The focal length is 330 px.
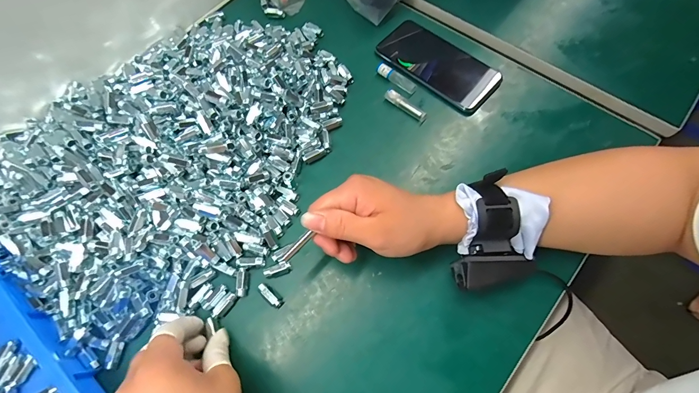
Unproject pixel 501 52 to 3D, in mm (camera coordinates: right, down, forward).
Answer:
(206, -195, 447)

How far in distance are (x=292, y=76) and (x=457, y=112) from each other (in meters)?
0.205

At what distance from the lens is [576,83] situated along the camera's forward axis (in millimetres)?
411

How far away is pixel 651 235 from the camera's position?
0.923 ft

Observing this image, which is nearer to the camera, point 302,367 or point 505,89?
point 302,367

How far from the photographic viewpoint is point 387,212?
10.58 inches

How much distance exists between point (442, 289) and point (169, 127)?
1.062 feet

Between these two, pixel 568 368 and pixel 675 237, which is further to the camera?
pixel 568 368

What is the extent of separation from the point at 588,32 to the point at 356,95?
12.50 inches

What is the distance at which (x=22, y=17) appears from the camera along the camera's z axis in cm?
37.3

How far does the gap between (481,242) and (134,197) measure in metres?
0.343

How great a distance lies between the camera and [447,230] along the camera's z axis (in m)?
0.286

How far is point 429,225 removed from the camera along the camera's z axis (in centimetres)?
27.6

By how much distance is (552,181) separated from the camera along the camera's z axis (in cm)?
30.3

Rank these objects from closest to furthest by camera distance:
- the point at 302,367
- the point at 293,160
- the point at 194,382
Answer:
the point at 194,382 < the point at 302,367 < the point at 293,160

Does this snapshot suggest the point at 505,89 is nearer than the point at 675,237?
No

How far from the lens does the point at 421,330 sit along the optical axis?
31.1 cm

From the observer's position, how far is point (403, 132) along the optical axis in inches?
15.70

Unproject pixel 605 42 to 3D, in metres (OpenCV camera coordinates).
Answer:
(0.333, -0.201, 0.431)

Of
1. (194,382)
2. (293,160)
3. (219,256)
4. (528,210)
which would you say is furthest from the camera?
(293,160)

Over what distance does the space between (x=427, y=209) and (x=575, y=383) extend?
0.306 meters

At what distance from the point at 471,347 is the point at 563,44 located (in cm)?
39.6

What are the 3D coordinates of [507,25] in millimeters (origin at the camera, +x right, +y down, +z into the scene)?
(214, -233, 450)
